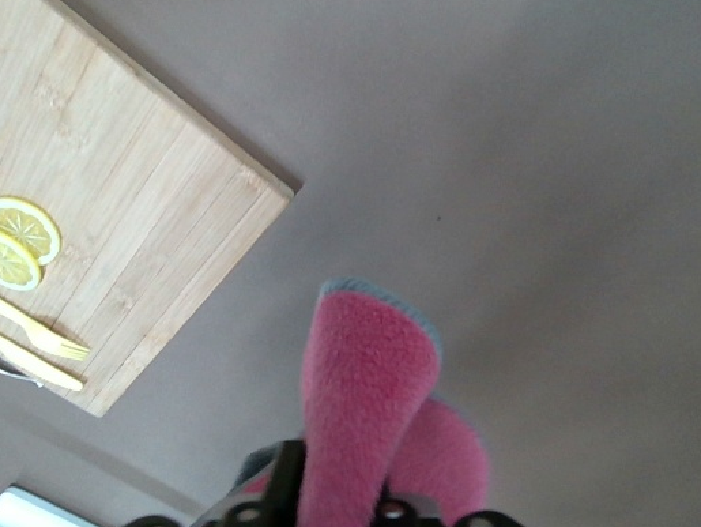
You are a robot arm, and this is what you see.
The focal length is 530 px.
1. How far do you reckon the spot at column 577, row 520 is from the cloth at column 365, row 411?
Around 52.5 centimeters.
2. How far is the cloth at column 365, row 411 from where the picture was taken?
Around 13.2 centimeters.
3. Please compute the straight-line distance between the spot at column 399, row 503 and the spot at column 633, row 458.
Around 45.9 centimeters.
